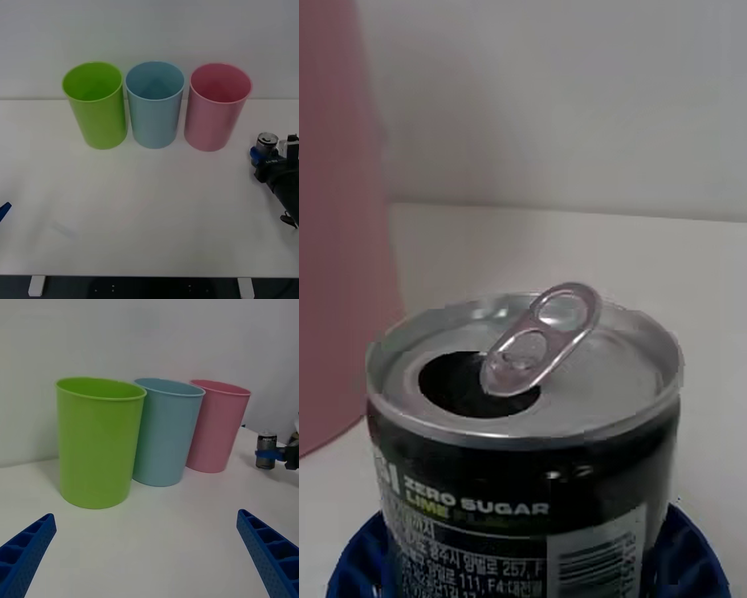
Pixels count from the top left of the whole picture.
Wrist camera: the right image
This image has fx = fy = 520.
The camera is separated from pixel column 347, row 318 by 18.9 cm.
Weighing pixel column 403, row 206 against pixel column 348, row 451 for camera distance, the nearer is pixel column 348, row 451.
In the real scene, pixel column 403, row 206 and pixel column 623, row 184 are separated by 15.3 cm, point to point.
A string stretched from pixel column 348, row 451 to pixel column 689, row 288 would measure 19.4 cm.
